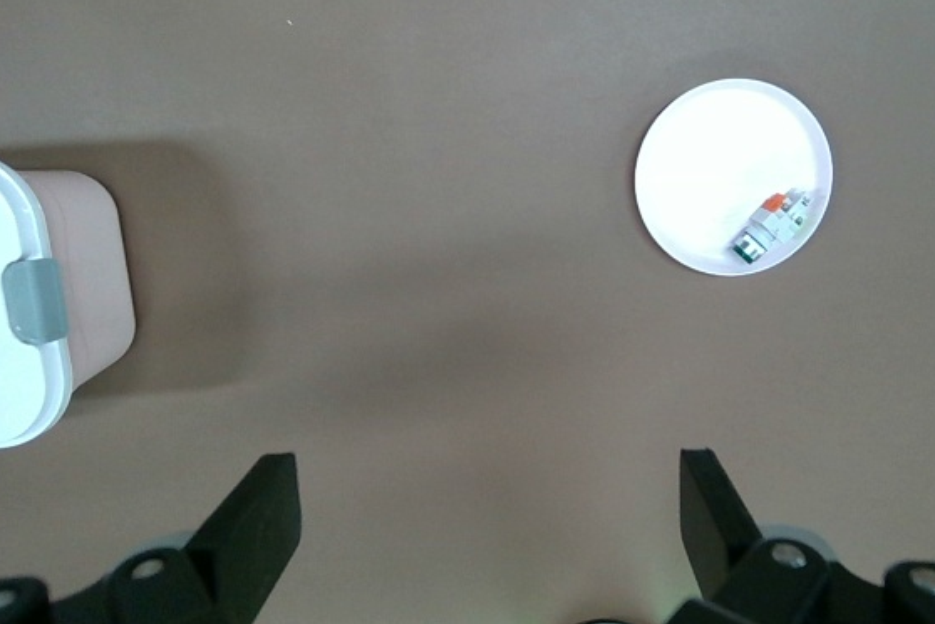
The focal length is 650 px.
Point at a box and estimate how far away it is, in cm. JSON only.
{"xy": [44, 309], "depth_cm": 49.0}
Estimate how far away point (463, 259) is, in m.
0.638
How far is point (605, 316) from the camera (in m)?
0.644
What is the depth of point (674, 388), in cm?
65.4
